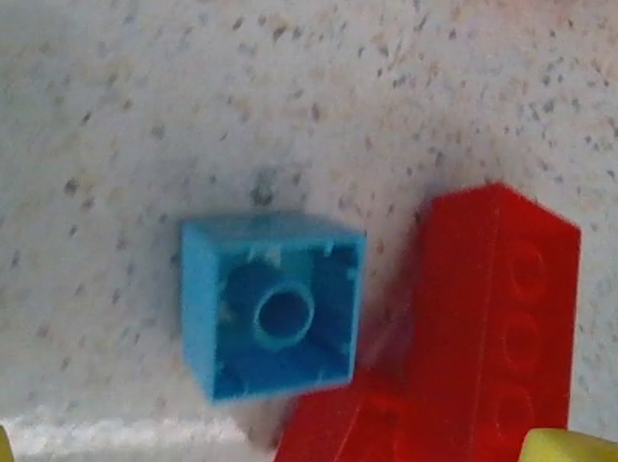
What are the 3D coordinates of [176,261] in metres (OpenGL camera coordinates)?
(-0.028, -0.006, -0.125)

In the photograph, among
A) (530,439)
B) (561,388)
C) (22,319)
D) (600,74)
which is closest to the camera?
(530,439)

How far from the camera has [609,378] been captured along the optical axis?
0.678 feet

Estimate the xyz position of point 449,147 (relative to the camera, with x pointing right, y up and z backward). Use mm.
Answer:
(34, 21, -151)

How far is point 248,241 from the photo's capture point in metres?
0.108

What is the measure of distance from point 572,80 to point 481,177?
1.44 inches

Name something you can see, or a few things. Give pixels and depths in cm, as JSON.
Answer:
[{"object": "long red plastic brick", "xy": [497, 331], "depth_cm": 12.8}, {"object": "small blue studded plastic brick", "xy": [273, 322], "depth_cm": 11.9}]

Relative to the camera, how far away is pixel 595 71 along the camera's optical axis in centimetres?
16.7

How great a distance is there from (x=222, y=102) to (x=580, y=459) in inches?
3.43

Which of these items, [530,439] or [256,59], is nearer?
[530,439]

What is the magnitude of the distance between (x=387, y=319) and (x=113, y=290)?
0.231 feet

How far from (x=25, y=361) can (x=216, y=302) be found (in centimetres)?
4.3

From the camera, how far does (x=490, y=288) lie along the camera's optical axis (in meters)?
0.129

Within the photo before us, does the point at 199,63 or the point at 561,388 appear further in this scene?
the point at 561,388

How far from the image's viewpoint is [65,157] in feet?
0.359

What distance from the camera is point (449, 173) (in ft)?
0.502

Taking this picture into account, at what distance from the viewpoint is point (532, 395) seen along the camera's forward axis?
132 millimetres

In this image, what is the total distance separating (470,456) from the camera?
0.384 feet
